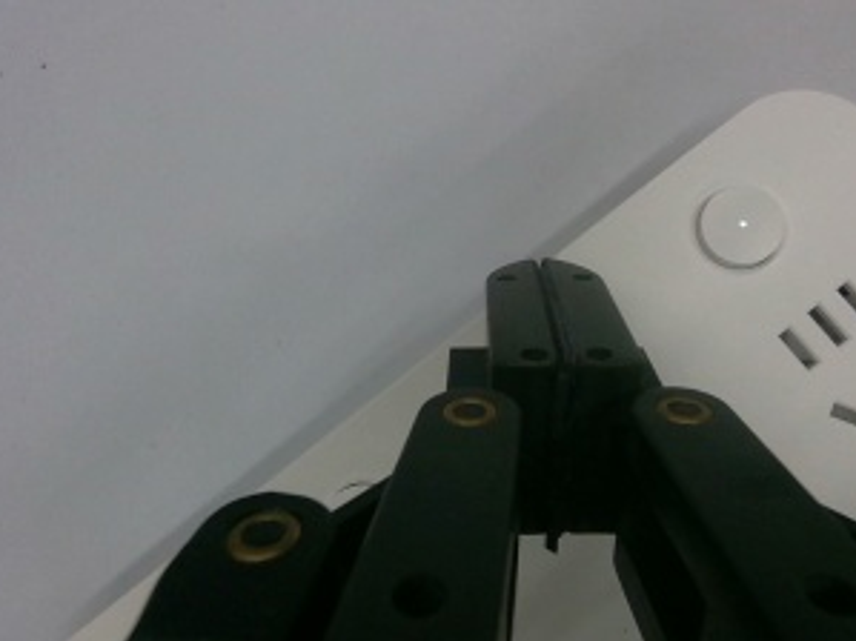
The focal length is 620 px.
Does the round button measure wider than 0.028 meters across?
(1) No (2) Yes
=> 1
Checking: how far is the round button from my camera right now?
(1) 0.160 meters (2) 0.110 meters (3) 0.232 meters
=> 2
